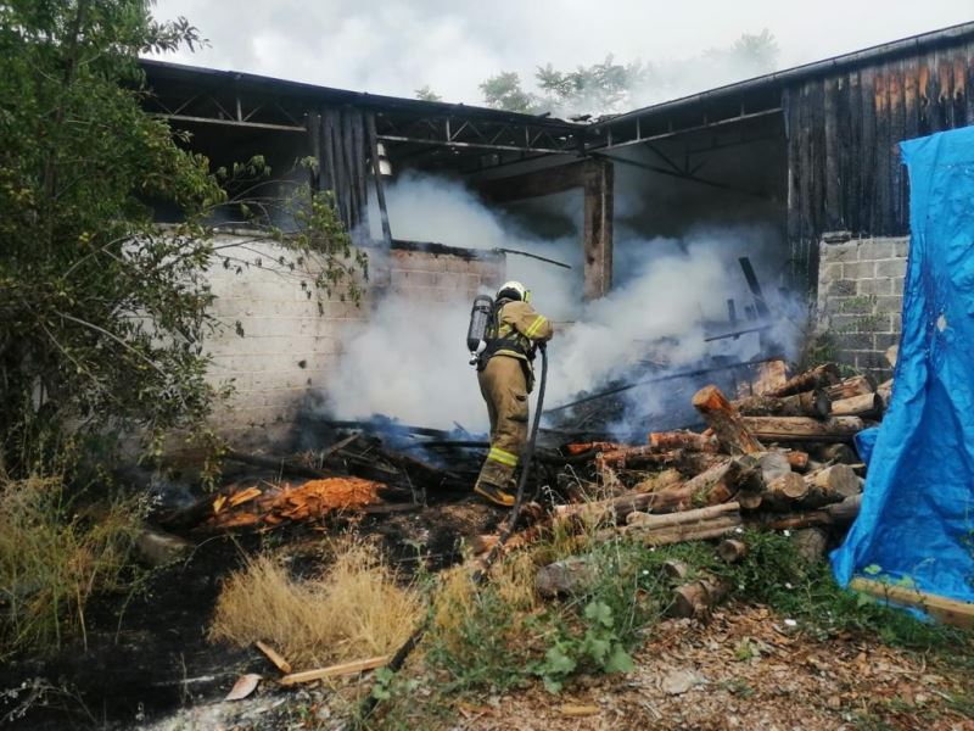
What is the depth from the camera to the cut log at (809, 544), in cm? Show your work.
Edges: (791, 541), (827, 541)
Actual size parallel to the image plane ≈ 22.1 cm
Size in the image = 827 - 791 = 36 px
Focal length ≈ 730 px
Distance from the camera = focal length × actual size / size in the image = 730 × 22.1 / 36 = 448.1 cm
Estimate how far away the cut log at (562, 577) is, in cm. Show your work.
Edges: (534, 588), (598, 566)
Actual size parallel to the image plane ≈ 37.8 cm
Size in the image = √((598 - 534)² + (588 - 566)²) = 68 px
Distance from the camera = focal length × actual size / size in the image = 730 × 37.8 / 68 = 405.8 cm
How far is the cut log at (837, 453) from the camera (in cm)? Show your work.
Edges: (816, 455), (857, 457)
Actual size parallel to the image plane ≈ 33.8 cm
Size in the image = √((857 - 816)² + (457 - 455)²) = 41 px
Distance from the camera = focal length × actual size / size in the image = 730 × 33.8 / 41 = 601.8 cm
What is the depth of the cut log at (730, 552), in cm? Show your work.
Edges: (716, 549), (747, 549)
Actual size parallel to the image plane ≈ 18.2 cm
Size in the image = 747 - 716 = 31 px
Distance from the camera = focal length × actual size / size in the image = 730 × 18.2 / 31 = 428.6 cm
